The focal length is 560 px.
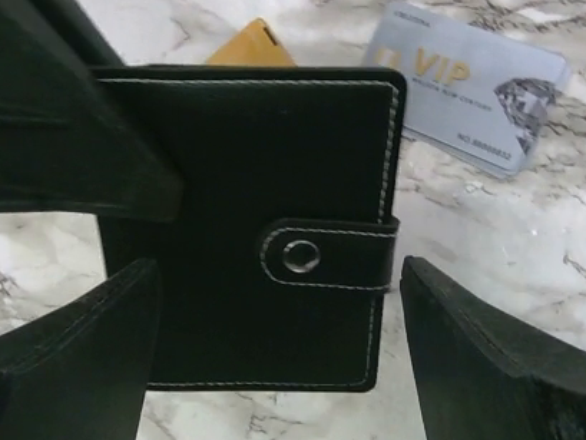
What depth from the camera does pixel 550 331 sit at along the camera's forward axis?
0.24 meters

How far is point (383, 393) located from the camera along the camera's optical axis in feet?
0.87

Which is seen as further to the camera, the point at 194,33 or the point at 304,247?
the point at 194,33

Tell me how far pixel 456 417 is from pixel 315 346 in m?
0.08

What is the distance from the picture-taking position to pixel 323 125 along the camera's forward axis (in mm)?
138

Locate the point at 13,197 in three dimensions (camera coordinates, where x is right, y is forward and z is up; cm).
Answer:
(-6.6, 13.4, 0.5)

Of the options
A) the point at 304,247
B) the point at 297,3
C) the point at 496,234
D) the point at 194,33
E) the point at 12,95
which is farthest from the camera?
the point at 194,33

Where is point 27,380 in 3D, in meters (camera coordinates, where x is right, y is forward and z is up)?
(-0.036, 0.078, -0.022)

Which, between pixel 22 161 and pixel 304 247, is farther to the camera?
pixel 304 247

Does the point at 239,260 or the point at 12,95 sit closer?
the point at 12,95

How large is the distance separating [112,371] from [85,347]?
16mm

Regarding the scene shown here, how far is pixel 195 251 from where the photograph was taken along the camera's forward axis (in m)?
0.15

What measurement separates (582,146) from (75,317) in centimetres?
22.1

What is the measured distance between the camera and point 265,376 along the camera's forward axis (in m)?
0.18

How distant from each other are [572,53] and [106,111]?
20.8 centimetres

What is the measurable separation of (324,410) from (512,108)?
0.545 feet

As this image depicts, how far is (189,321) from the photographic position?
16.6cm

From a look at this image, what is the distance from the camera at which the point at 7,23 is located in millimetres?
112

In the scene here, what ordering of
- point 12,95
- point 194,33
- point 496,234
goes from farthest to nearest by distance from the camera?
point 194,33 > point 496,234 > point 12,95

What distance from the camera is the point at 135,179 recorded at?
0.14 m

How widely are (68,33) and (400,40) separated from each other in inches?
6.89

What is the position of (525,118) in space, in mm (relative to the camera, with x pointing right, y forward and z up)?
(102, 243, 45)

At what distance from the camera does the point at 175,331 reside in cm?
16.8
